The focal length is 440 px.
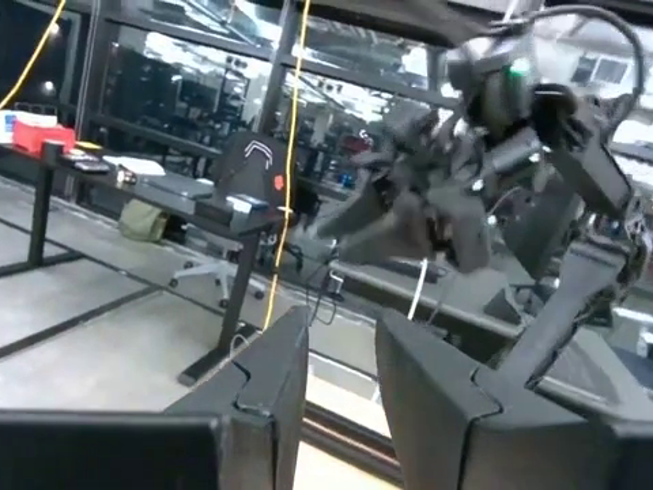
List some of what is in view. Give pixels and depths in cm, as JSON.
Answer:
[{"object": "red box", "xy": [38, 135], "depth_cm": 208.7}, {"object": "desk", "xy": [93, 178], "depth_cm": 205.7}]

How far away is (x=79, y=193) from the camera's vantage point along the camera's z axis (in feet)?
12.52

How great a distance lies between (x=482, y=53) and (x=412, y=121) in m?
0.07

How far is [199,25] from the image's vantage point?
349.4 cm

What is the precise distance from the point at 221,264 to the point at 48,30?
98.47 inches

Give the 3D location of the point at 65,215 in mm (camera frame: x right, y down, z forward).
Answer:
(-2251, -252, 3647)

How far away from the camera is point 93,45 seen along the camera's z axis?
11.713 ft

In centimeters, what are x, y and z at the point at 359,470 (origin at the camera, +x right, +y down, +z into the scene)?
(4.6, 31.6, 61.6)

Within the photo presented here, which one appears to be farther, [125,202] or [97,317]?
[125,202]

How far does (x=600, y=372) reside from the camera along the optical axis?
42.84 inches

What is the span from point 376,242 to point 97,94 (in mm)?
4054

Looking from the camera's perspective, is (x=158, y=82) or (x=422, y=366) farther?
(x=158, y=82)

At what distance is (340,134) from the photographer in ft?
11.46

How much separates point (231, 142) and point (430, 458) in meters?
3.40

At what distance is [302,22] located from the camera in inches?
133.22

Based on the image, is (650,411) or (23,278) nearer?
(650,411)

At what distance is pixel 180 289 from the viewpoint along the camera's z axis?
2972 mm

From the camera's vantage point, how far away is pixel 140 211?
138.56 inches
